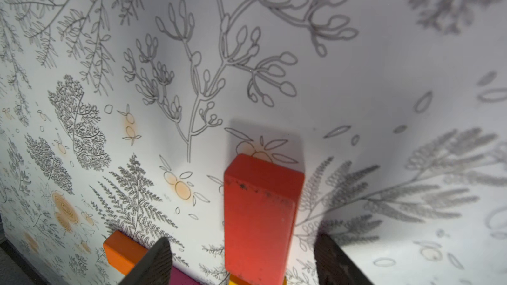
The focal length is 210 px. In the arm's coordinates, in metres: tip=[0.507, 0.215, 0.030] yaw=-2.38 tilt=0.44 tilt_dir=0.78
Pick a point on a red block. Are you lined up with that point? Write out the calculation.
Red block: at (260, 221)
Where the gripper would land: (243, 247)
Offset right in the image ≈ 0.007 m
Offset up in the image ≈ 0.019 m
Image right, in the arm's axes = (cos(yaw), sin(yaw)) = (cos(-2.38), sin(-2.38)) = (-0.724, -0.690)
Image up, in the arm's axes = (-sin(yaw), cos(yaw)) = (0.690, -0.724)
Move = offset right × image right + offset up × image up = 0.007 × (-0.724, -0.690) + 0.019 × (0.690, -0.724) = (0.008, -0.019) m
New position = tip + move = (0.507, 0.215) + (0.008, -0.019) = (0.515, 0.196) m
Distance to move = √(0.008² + (-0.019)²) = 0.021 m
Lined up (within 0.02 m)? 0.021 ≥ 0.02, so no
